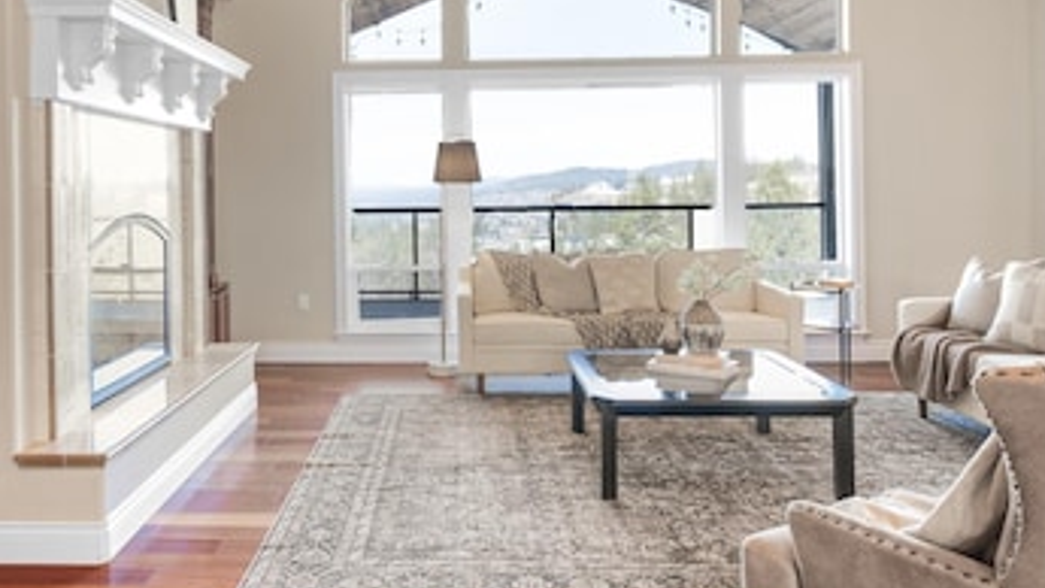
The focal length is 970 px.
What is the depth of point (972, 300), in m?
4.961
